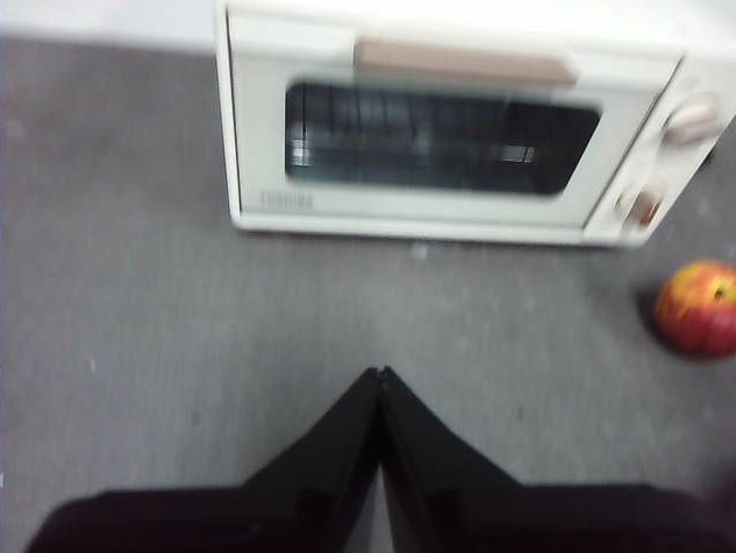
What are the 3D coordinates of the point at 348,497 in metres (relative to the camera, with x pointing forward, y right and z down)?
(0.084, -0.003, 0.035)

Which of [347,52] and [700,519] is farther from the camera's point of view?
[347,52]

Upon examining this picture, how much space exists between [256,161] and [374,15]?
0.130 metres

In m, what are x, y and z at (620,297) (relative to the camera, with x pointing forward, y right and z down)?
(0.463, 0.222, 0.018)

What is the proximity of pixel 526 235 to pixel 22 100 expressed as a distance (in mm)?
510

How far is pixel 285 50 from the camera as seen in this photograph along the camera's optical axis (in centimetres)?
31.2

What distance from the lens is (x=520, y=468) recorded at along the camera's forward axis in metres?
0.343

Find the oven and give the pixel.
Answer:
(450, 126)

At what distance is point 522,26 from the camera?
313 millimetres

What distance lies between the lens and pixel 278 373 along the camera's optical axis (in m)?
0.367

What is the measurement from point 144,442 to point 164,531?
0.303m

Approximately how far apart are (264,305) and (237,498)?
0.355 meters

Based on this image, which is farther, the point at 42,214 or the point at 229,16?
the point at 42,214

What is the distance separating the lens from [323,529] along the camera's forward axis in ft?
0.225

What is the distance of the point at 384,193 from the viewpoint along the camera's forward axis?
1.360 feet

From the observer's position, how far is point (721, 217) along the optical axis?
0.566m

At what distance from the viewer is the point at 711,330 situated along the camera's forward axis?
38.8 centimetres

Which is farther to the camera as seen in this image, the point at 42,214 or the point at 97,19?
the point at 97,19

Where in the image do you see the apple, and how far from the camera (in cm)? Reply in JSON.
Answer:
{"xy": [698, 307], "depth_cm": 39.2}
